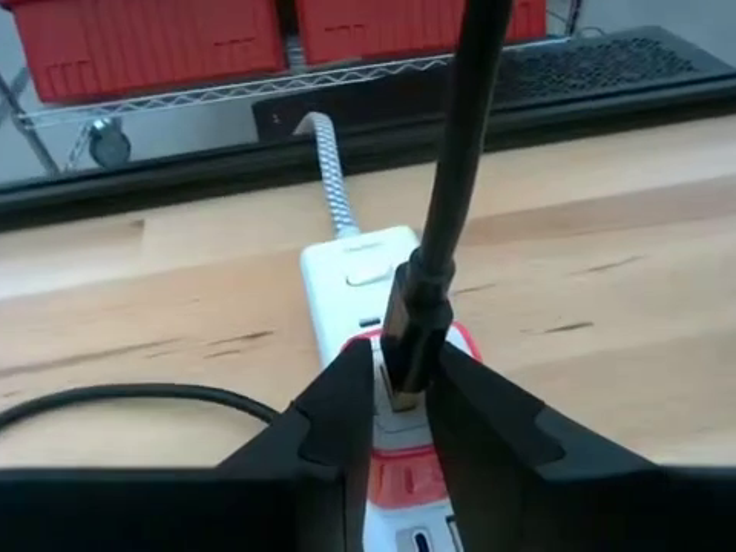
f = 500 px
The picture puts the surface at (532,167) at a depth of 0.256 metres.
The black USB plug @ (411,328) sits 0.091 metres from the camera.
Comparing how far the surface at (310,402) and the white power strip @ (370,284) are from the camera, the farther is the white power strip @ (370,284).
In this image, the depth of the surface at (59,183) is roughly 0.264 metres.
